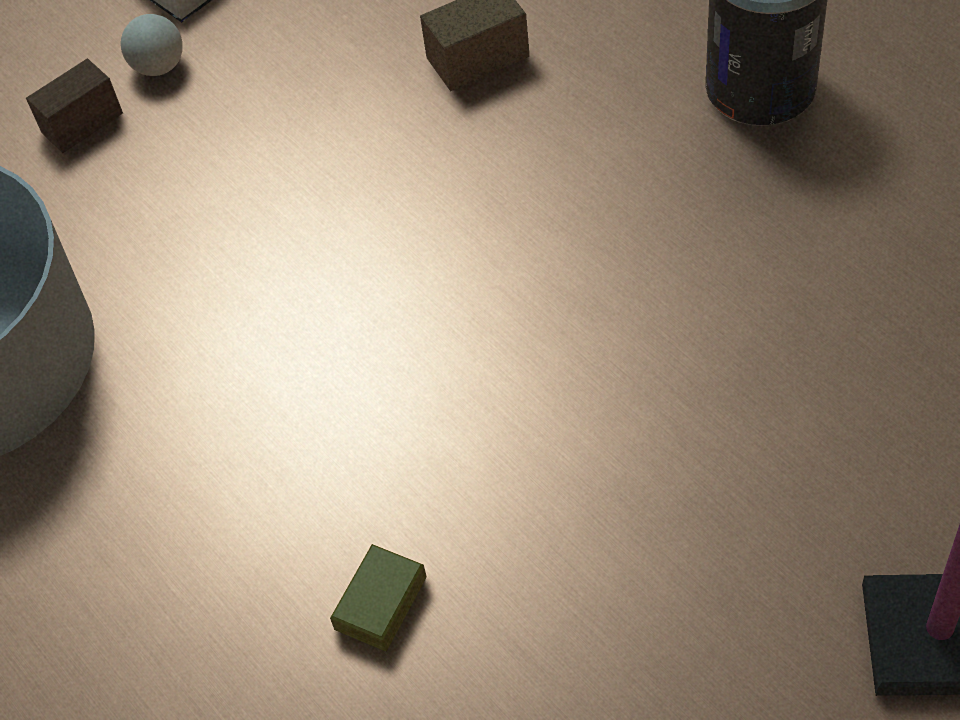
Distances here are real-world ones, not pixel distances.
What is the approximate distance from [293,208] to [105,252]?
0.415 ft

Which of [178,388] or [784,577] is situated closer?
[784,577]

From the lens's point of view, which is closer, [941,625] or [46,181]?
[941,625]

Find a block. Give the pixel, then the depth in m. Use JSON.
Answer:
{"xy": [74, 105], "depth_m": 1.105}

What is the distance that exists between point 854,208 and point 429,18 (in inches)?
12.31

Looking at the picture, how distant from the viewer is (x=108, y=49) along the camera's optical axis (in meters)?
1.178

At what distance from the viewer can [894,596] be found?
2.860 feet

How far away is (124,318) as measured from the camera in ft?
3.410

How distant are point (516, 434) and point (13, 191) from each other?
34.4 centimetres

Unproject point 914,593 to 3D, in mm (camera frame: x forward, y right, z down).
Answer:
(872, 232, 125)

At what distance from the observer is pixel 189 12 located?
1190 millimetres

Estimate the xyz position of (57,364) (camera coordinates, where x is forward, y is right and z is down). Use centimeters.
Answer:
(97.8, -25.3, 0.3)

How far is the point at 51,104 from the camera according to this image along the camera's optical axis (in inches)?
43.38

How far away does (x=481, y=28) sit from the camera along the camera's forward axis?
1.098m

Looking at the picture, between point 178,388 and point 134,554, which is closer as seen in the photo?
point 134,554

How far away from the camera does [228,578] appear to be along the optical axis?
36.55 inches

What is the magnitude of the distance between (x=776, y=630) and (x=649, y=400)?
163 millimetres

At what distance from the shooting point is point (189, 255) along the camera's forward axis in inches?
41.89
